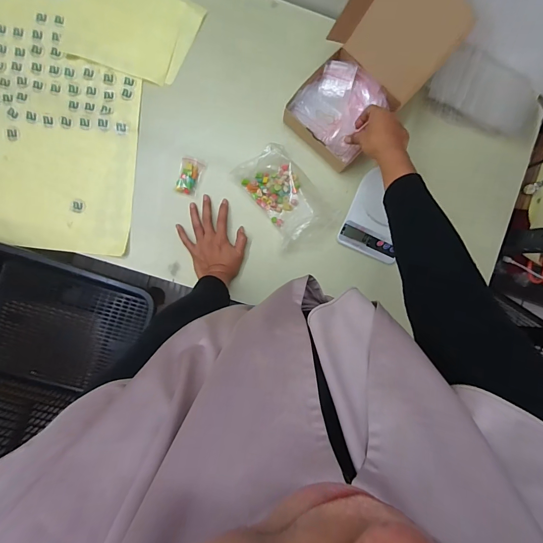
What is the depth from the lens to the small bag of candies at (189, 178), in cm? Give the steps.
Opposite edges: (195, 158), (185, 194)
Actual size across the view: about 7.4 cm
Size in the image = sqrt((195 - 185)^2 + (194 - 158)^2) = 37 px
Focal length: about 330 px
Distance = focal length * actual size / size in the image = 330 * 7.4 / 37 = 66.0 cm
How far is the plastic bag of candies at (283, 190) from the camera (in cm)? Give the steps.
Opposite edges: (255, 157), (312, 236)
Actual size across the view: about 19.0 cm
Size in the image = sqrt((312 - 255)^2 + (236 - 157)^2) = 97 px
Distance = focal length * actual size / size in the image = 330 * 19.0 / 97 = 64.6 cm
